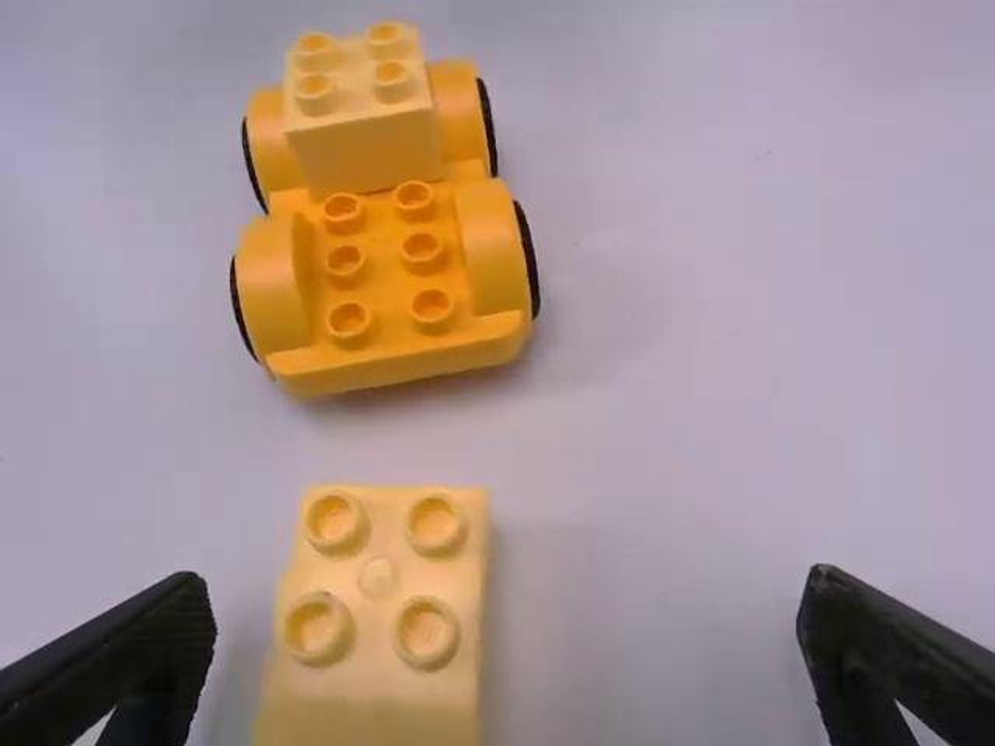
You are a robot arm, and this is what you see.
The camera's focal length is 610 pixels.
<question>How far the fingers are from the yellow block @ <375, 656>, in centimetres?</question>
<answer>2.1</answer>
